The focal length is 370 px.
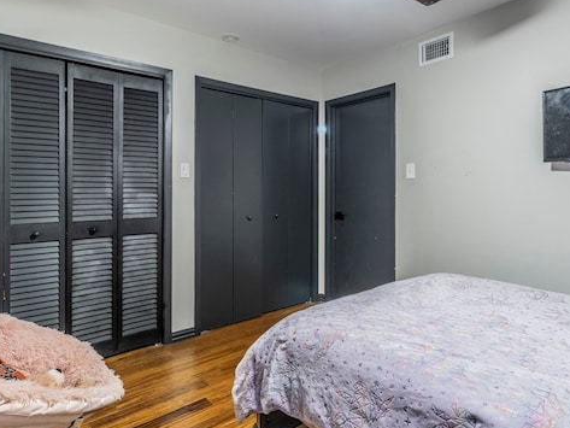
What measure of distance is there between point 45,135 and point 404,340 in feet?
7.89

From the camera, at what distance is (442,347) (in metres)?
1.15

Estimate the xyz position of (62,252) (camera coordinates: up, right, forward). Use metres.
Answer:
(-0.24, -1.40, 2.50)

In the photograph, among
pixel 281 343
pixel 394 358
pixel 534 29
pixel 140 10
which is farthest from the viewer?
pixel 140 10

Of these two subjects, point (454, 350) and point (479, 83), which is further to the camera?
point (479, 83)

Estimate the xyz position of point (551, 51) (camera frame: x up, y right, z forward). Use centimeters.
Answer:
(98, 161, 208)

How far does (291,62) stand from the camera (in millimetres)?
3505

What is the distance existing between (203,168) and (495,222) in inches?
88.0

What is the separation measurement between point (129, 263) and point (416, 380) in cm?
228

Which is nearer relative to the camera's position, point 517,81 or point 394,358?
point 394,358

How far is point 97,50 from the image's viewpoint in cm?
256

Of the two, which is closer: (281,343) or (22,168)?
(281,343)

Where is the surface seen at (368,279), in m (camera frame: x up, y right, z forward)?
(-0.60, 0.78, 3.41)

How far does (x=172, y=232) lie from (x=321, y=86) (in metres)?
2.07

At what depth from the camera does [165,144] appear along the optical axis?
112 inches

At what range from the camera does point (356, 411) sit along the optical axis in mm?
1102

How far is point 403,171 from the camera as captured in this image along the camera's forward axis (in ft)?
9.78

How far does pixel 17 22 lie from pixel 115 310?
1892 mm

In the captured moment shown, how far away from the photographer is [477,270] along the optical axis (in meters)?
2.50

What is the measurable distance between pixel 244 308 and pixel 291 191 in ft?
3.81

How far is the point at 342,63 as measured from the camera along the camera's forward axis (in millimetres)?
3478

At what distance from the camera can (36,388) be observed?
1.30m

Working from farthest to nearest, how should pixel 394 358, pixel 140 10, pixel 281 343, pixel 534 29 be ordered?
pixel 140 10, pixel 534 29, pixel 281 343, pixel 394 358
